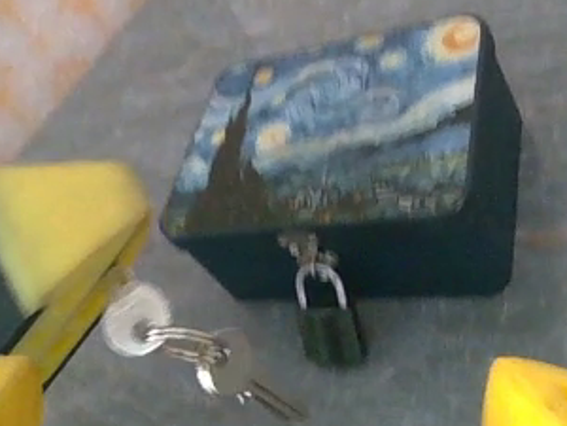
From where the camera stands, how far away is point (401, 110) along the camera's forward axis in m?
0.36

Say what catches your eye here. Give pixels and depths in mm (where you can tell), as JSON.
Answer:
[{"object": "key", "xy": [227, 372]}, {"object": "padlock", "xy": [333, 332], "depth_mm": 382}]

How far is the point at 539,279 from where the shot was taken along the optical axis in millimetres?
364

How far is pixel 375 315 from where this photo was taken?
398 mm

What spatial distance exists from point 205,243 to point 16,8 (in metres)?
0.48

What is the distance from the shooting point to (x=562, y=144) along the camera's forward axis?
0.40 m

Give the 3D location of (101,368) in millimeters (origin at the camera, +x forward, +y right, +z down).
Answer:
(473, -114, 95)

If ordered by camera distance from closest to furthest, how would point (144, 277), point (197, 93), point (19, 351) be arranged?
1. point (19, 351)
2. point (144, 277)
3. point (197, 93)

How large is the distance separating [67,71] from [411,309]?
55.4cm

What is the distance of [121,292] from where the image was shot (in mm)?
183

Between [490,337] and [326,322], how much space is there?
0.08 metres

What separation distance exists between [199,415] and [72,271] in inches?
10.64

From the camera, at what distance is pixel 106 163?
0.18m

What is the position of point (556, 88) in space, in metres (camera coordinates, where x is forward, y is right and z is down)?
(0.426, 0.158, -0.073)

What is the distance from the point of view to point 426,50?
38.3 cm

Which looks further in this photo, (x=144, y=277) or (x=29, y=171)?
(x=144, y=277)

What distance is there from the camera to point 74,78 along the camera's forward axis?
810 mm

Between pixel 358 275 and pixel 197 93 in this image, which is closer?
pixel 358 275
